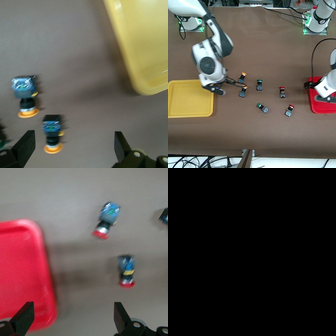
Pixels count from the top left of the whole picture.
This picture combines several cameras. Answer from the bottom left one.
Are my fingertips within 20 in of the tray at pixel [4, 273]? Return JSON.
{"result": true}

